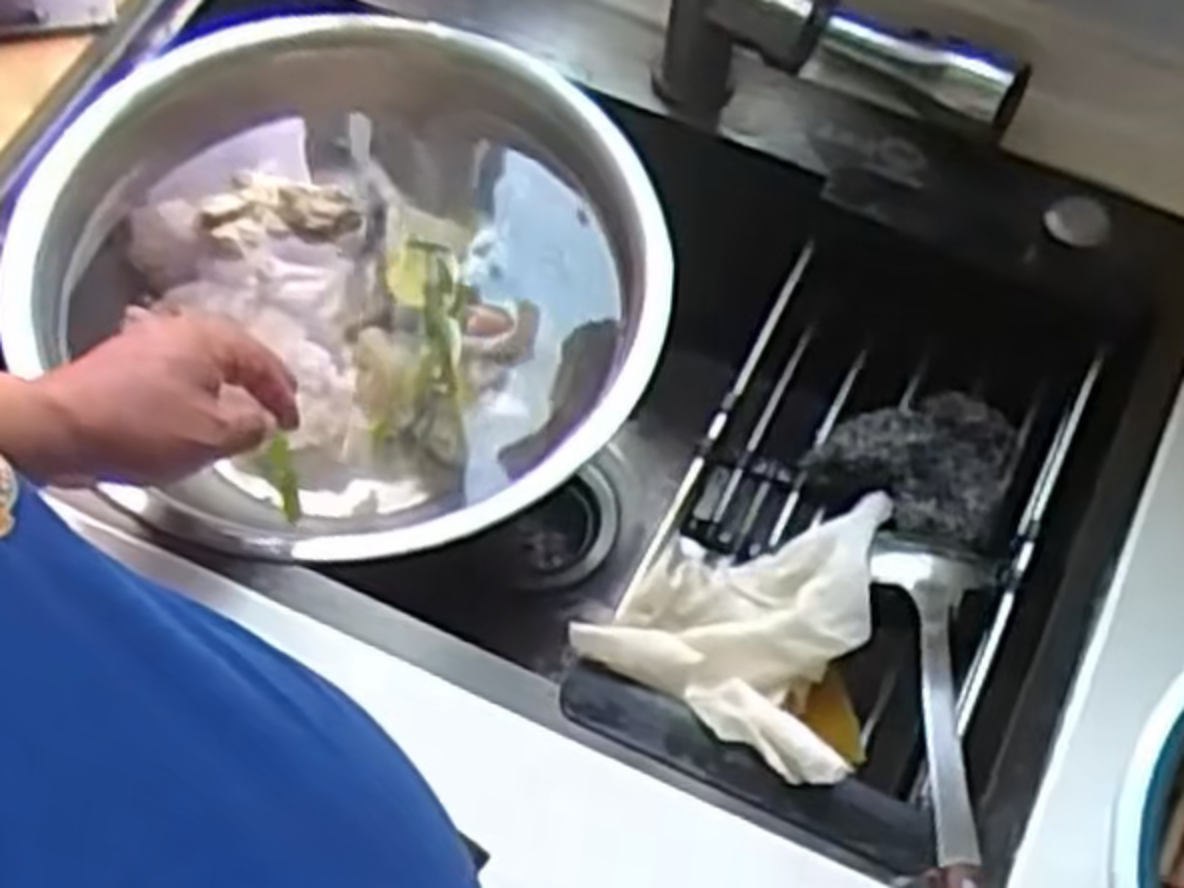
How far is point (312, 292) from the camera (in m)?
0.80
